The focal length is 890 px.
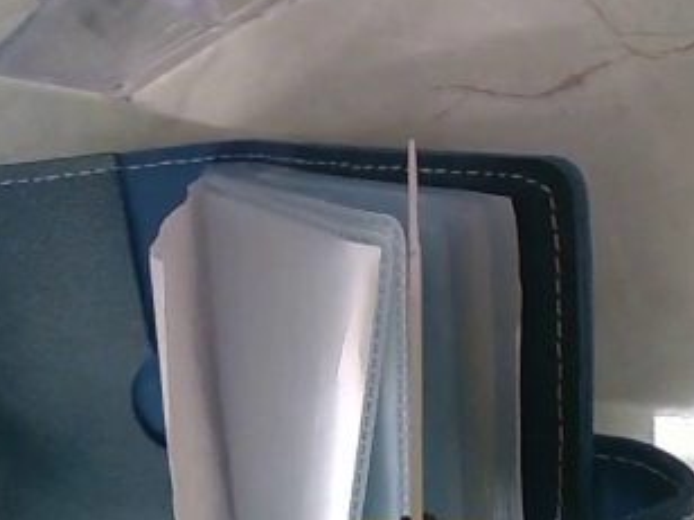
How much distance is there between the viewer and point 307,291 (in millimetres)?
134

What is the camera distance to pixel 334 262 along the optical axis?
12.9cm

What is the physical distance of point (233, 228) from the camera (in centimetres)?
14.6

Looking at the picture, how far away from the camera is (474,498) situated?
142 millimetres

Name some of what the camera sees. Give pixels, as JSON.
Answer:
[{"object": "credit card", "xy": [411, 282]}]

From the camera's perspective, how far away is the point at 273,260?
13.9 cm

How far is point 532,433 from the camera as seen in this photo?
0.141 metres

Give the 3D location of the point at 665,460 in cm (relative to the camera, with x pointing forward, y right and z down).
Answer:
(14.1, 5.2, 3.3)

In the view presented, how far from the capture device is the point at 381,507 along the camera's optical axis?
135mm

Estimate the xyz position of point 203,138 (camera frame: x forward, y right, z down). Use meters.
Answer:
(0.174, -0.028, -0.024)

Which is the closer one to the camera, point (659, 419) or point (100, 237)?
point (659, 419)

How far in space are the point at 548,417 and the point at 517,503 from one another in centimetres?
1.6

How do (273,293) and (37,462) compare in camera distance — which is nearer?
(273,293)

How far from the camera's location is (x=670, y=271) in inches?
5.56

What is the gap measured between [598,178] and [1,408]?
0.439 ft

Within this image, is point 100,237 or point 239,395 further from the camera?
point 100,237

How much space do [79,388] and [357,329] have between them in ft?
0.291

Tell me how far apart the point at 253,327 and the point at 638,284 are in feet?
0.209
